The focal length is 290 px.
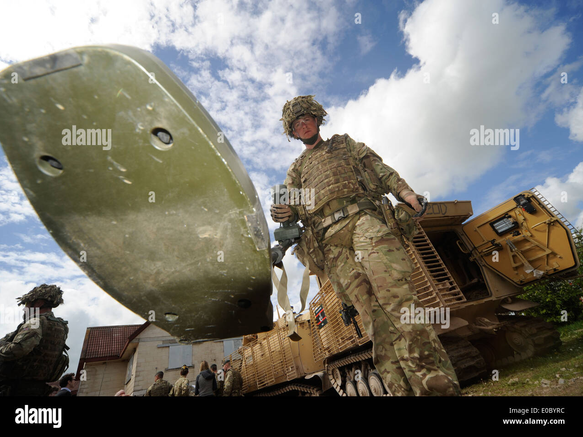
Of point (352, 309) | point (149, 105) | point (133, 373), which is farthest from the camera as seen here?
point (133, 373)

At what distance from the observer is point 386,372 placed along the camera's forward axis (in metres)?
1.92

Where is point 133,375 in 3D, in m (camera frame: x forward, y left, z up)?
(14.62, 7.93, -7.89)

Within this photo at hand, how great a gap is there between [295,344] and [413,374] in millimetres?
6643

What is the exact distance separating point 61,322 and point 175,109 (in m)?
4.94

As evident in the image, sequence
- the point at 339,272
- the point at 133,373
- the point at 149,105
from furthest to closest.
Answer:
the point at 133,373
the point at 339,272
the point at 149,105

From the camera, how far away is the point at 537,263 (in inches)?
201

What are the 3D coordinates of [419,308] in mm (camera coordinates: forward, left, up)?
(1804, -790, -556)

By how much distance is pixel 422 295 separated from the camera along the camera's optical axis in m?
4.08

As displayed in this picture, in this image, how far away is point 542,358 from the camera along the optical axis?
4.85 m

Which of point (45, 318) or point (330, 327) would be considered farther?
point (330, 327)

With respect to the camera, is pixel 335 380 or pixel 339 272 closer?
pixel 339 272

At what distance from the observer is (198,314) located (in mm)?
1014

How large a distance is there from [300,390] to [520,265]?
19.8 ft

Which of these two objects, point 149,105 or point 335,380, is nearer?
point 149,105

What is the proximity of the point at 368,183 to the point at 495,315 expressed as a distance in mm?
4388

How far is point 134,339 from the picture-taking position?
15.7m

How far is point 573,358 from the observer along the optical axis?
157 inches

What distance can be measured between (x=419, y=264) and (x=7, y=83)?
4.39 meters

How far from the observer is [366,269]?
201 cm

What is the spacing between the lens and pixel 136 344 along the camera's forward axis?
51.3ft

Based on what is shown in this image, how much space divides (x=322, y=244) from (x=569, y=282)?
32.6 ft

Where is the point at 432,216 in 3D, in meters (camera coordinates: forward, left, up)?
(5.56, -2.67, 0.03)
